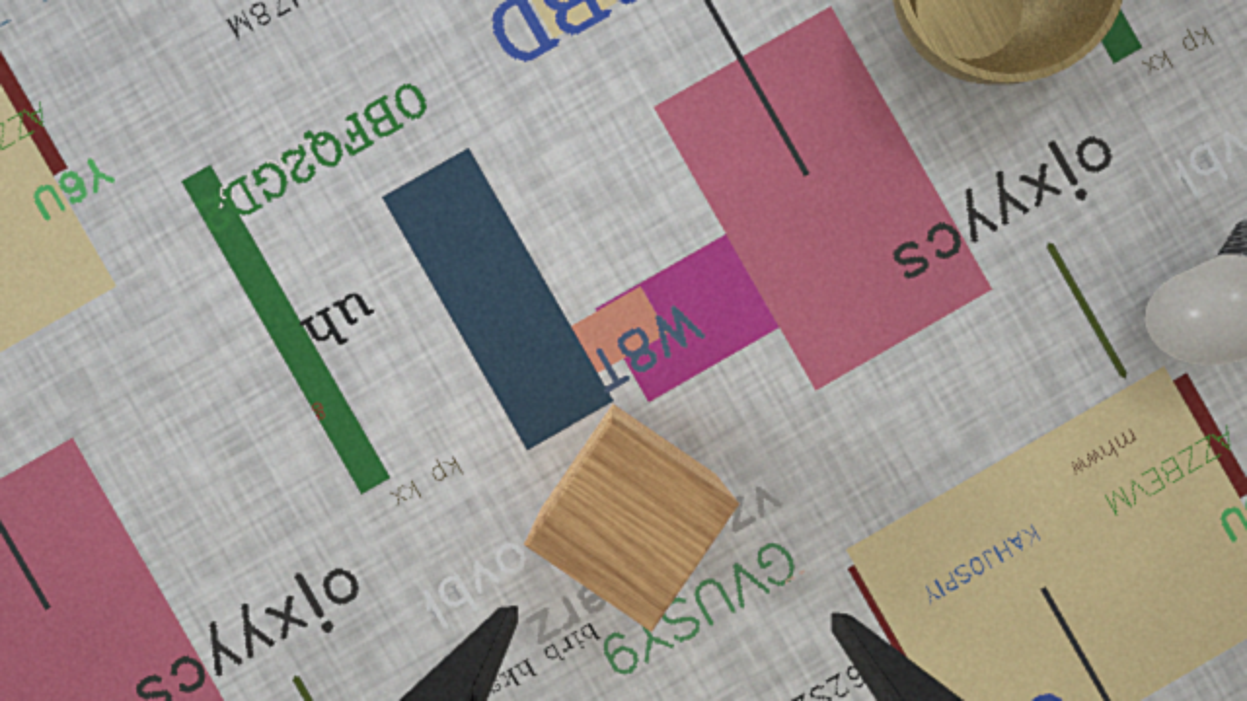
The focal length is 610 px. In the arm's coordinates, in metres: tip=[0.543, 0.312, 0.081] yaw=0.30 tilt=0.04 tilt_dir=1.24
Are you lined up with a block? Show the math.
Block: pixel (632, 518)
Going straight down, the gripper lands at: (659, 548)
Offset right in the image: about -0.008 m
Offset up in the image: about 0.010 m
Image right, in the arm's axes = (cos(yaw), sin(yaw)) = (cos(0.30), sin(0.30)) = (0.955, 0.296)
Image up, in the arm's axes = (-sin(yaw), cos(yaw)) = (-0.296, 0.955)
Move = offset right * image right + offset up * image up = -0.008 * (0.955, 0.296) + 0.010 * (-0.296, 0.955) = (-0.011, 0.007) m
New position = tip + move = (0.543, 0.312) + (-0.011, 0.007) = (0.532, 0.319) m
Distance to move = sqrt((-0.011)^2 + 0.007^2) = 0.013 m
Lined up (within 0.02 m)? 0.013 < 0.02, so yes
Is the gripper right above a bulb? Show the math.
Bulb: pixel (1205, 308)
Going straight down, the gripper lands at: (659, 548)
Offset right in the image: about 0.193 m
Offset up in the image: about 0.080 m
Image right, in the arm's axes = (cos(yaw), sin(yaw)) = (cos(0.30), sin(0.30)) = (0.955, 0.296)
Image up, in the arm's axes = (-sin(yaw), cos(yaw)) = (-0.296, 0.955)
Move = offset right * image right + offset up * image up = 0.193 * (0.955, 0.296) + 0.080 * (-0.296, 0.955) = (0.161, 0.134) m
New position = tip + move = (0.543, 0.312) + (0.161, 0.134) = (0.704, 0.446) m
Distance to move = sqrt(0.161^2 + 0.134^2) = 0.209 m
Lined up (within 0.02 m)? 0.209 >= 0.02, so no
